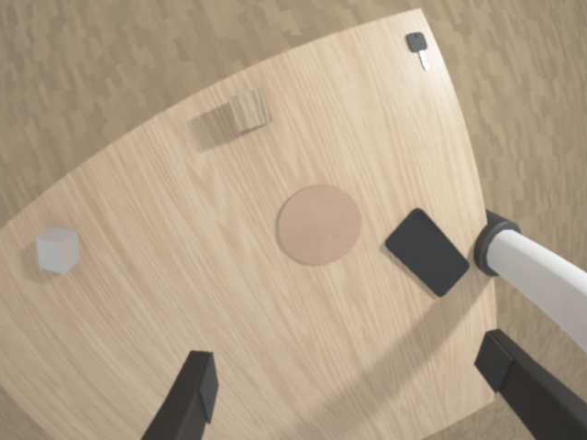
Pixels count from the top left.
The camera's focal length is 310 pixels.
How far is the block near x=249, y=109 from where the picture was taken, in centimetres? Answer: I'd estimate 29.4 cm.
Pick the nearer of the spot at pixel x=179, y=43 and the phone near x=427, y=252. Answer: The phone near x=427, y=252 is closer.
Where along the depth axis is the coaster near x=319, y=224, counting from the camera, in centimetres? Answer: Depth: 37.1 cm.
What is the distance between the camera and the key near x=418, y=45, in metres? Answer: Somewhere near 0.314 m.
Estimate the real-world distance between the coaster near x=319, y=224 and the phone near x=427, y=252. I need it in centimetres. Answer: It comes to 15.6 cm.
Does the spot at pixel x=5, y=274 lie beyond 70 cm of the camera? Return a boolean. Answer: false
